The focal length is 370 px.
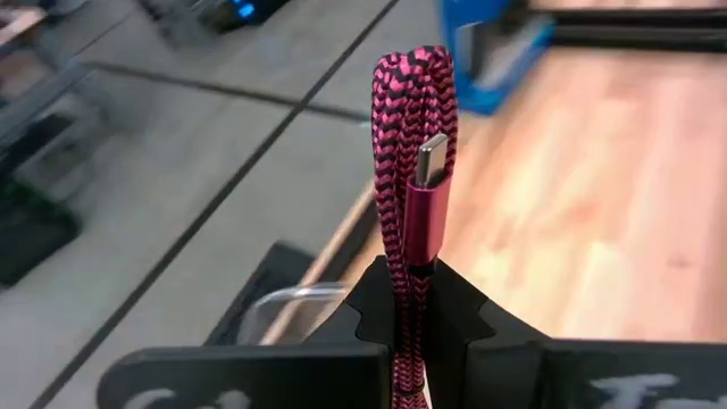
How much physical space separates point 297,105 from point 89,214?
1345 millimetres

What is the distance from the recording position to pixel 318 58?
2.35 metres

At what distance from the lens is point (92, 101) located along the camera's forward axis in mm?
2536

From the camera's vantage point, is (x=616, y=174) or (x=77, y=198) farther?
(x=77, y=198)

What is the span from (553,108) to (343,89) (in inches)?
67.44

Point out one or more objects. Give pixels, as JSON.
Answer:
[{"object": "maroon cable", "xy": [411, 170]}]

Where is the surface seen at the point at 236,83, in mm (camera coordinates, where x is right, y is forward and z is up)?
(-879, 2474, 842)

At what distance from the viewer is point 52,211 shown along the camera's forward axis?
1926mm

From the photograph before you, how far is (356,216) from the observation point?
46.6 cm

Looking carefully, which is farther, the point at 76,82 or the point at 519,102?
the point at 76,82

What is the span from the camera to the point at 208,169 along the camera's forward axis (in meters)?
2.00

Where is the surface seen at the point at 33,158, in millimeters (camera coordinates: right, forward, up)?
(-2105, 2297, 314)

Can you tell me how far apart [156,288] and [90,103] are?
1760mm

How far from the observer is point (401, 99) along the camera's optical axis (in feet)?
0.22

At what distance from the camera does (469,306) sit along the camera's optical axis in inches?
2.82

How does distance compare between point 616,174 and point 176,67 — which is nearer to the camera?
point 616,174

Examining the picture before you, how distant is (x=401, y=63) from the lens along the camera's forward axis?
67 mm

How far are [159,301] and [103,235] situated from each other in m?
0.68
